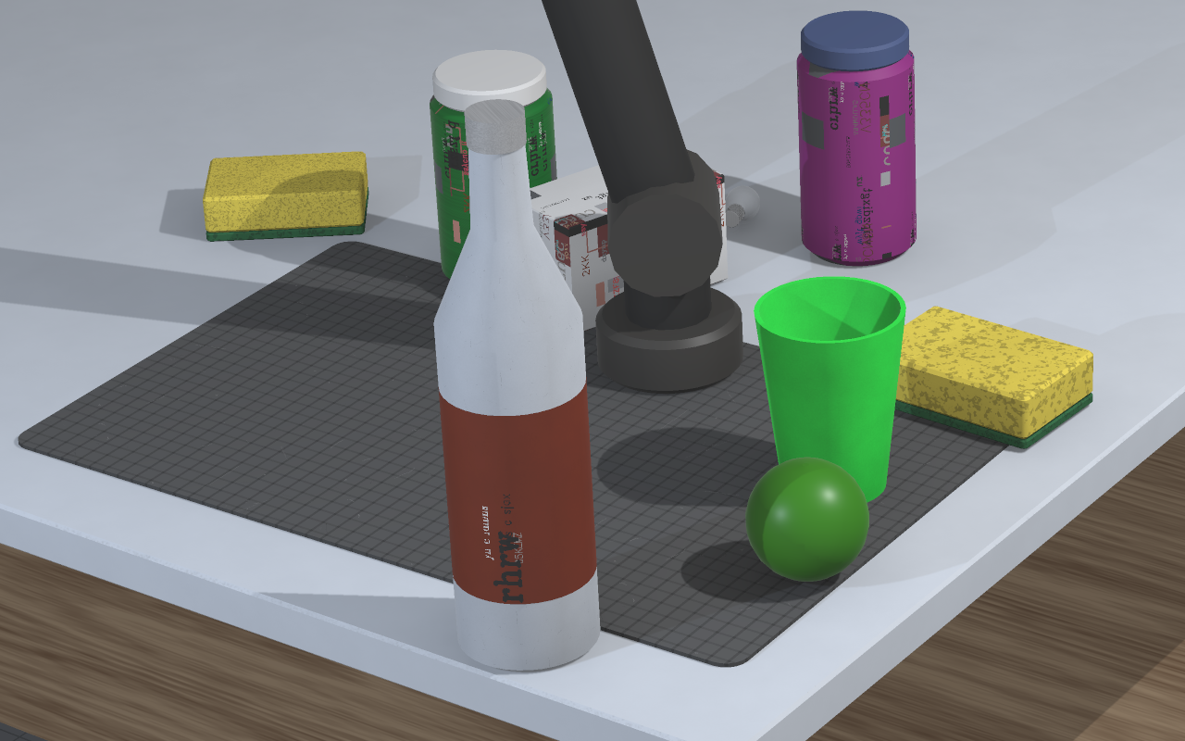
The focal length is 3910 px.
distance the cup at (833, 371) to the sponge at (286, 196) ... 0.53 m.
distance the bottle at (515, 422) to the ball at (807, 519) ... 0.19 m.
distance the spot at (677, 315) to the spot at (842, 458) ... 0.19 m.
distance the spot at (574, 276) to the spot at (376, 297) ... 0.15 m.
